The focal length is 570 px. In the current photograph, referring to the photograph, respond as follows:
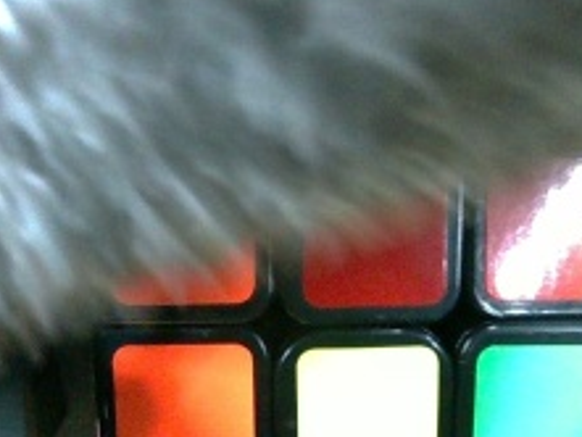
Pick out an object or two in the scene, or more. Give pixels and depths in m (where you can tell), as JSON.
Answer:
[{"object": "cube", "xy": [364, 409], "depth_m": 0.069}, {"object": "grey fuzzy cloth", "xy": [127, 103]}]

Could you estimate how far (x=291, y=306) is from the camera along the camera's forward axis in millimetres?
68

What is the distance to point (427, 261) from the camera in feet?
0.22

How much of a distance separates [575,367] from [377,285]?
2.6 centimetres

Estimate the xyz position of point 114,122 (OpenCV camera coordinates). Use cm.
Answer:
(-1.7, -0.9, 5.6)

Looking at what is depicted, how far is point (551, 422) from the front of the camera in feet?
0.22

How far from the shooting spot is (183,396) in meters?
0.07

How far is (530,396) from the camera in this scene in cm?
6.8

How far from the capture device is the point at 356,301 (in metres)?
0.07

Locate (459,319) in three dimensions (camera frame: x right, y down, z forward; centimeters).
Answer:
(2.0, 1.2, 6.9)

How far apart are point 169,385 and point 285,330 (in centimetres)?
1.6

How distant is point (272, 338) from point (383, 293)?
1.4cm

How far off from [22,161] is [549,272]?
5.9 centimetres

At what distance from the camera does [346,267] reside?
0.07m

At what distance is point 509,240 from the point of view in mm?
67
